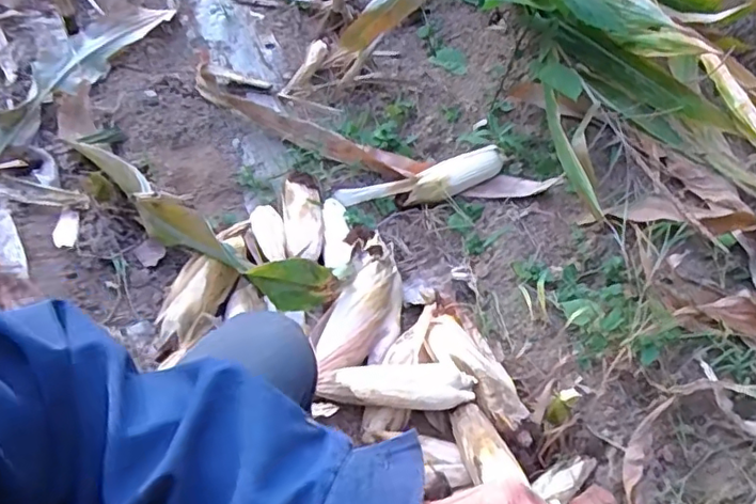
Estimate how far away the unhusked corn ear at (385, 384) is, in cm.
95.1
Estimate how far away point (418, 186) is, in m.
1.26
